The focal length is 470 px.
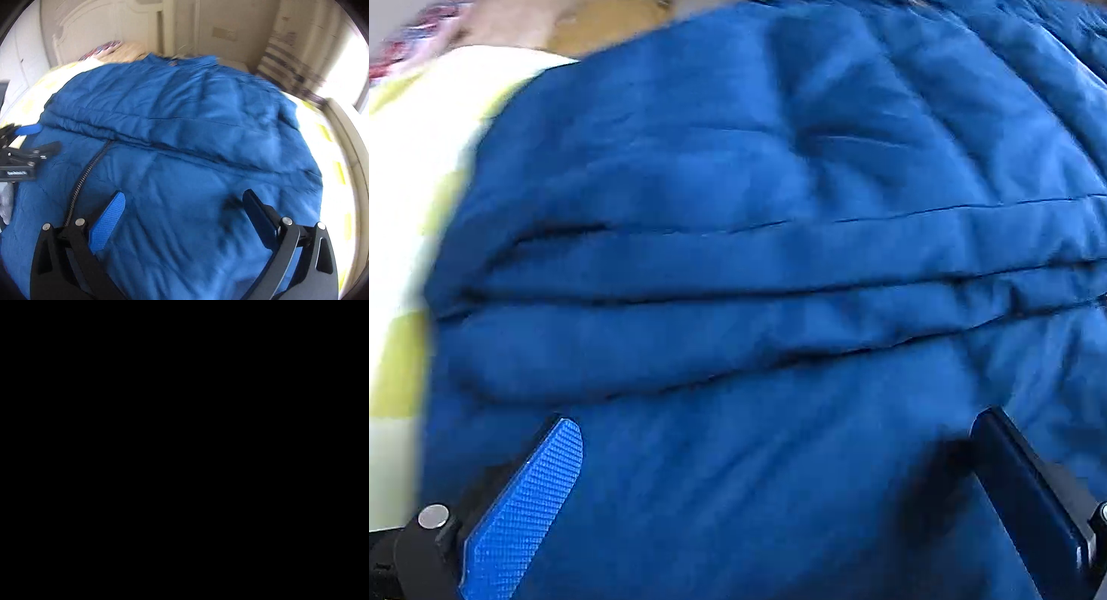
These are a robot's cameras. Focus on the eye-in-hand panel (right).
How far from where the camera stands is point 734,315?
4.91 inches

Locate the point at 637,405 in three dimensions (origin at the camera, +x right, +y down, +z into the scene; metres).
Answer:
(-0.030, 0.031, 0.132)

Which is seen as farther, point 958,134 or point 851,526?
point 958,134

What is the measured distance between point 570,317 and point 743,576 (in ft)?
0.279

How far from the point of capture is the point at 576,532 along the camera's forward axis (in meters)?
0.116

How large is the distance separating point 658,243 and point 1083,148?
150 millimetres

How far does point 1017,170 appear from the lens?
4.91 inches

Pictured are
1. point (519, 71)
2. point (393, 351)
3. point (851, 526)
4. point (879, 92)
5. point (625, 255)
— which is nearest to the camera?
point (851, 526)

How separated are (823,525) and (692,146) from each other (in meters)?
0.114

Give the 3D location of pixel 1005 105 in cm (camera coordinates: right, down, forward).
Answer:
(9.7, -7.2, 14.0)

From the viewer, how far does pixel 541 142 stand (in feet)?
0.538

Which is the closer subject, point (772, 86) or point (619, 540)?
point (619, 540)

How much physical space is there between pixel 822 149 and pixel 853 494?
10.2cm

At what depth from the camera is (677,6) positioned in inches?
29.64

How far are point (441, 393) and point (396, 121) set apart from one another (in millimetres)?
230

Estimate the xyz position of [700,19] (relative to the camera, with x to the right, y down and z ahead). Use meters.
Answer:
(-0.021, -0.138, 0.202)

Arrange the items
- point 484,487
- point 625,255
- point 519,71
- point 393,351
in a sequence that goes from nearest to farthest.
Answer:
point 484,487, point 625,255, point 393,351, point 519,71

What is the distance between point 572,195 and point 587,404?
6.3 cm

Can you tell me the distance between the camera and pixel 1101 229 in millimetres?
114

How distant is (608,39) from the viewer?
0.692 metres

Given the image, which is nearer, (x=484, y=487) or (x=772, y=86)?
(x=484, y=487)

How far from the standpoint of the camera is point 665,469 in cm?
12.2

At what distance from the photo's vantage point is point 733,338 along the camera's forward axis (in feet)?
0.410
